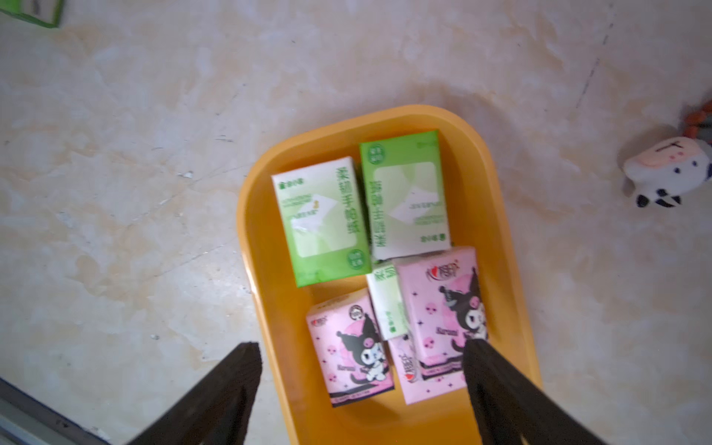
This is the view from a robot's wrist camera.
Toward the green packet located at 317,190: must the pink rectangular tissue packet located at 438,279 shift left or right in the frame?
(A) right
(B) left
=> B
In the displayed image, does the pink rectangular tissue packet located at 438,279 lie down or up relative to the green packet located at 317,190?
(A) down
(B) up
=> A
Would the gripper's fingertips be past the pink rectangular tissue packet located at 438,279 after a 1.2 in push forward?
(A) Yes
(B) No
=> B
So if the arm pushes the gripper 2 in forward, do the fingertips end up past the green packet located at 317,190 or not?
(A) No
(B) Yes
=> A
